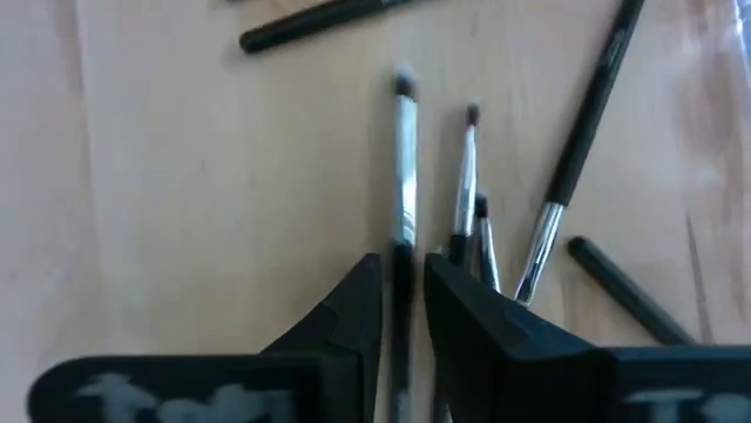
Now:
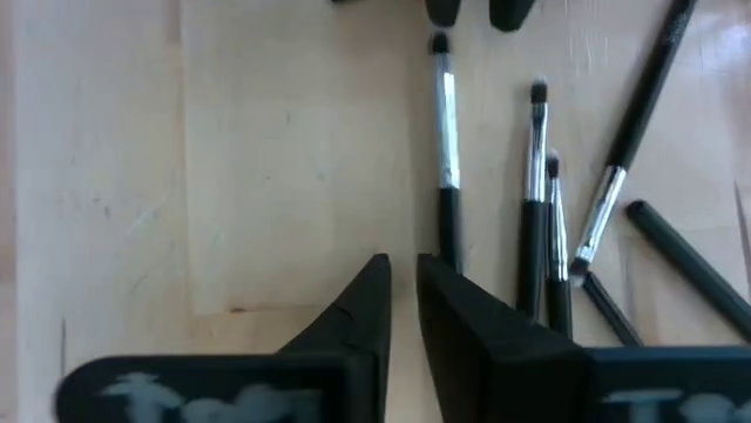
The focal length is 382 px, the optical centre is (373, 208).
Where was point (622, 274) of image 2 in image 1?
[565, 312]
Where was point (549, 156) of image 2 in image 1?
[479, 195]
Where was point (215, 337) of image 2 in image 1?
hidden
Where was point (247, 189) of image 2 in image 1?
[163, 244]
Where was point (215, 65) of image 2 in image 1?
[126, 115]
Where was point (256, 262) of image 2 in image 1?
[176, 319]
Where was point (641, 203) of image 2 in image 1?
[581, 240]
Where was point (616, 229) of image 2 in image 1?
[558, 267]
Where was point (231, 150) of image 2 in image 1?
[146, 205]
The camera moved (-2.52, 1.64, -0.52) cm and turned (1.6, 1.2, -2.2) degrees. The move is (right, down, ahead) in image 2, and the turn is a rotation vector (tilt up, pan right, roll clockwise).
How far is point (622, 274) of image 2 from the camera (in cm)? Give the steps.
In image 1: (565, 312)
Lens distortion: small
Corrected for the turn = (565, 312) rotated by (-1.6, -1.2, 2.2) degrees = (552, 330)
Shift in x = 552 - 622 = -70 px
Pixels from centre = 552 - 373 = 179 px
Depth = (focal length * move right - pixels from centre * move ahead) / shift = (382 * (-2.52) - 179 * (-0.52)) / (-70) = (-962.64 - (-93.08)) / (-70) = -869.56 / (-70) = 12.4 cm
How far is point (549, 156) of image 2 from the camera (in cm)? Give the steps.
In image 1: (479, 195)
Lens distortion: small
Corrected for the turn = (479, 195) rotated by (-1.6, -1.2, 2.2) degrees = (471, 210)
Shift in x = 471 - 549 = -78 px
Pixels from centre = 471 - 373 = 98 px
Depth = (focal length * move right - pixels from centre * move ahead) / shift = (382 * (-2.52) - 98 * (-0.52)) / (-78) = (-962.64 - (-50.96)) / (-78) = -911.68 / (-78) = 11.7 cm
